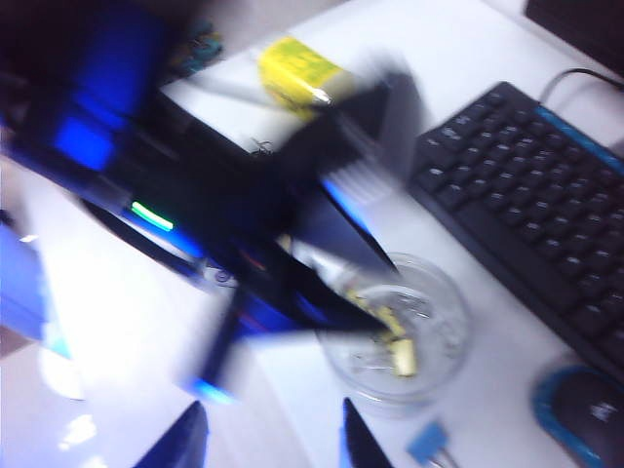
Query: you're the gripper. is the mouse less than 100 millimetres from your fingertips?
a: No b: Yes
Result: a
